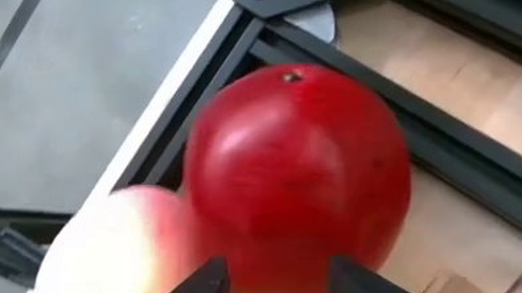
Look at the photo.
Knock the pink peach at (x=109, y=271) into the red apple at (x=299, y=186): which way does the red apple at (x=299, y=186) go on camera, left or right? -> right
Which way, left or right in the image, would the pink peach at (x=109, y=271) be shoved if the red apple at (x=299, y=186) were pushed straight into it? -> left
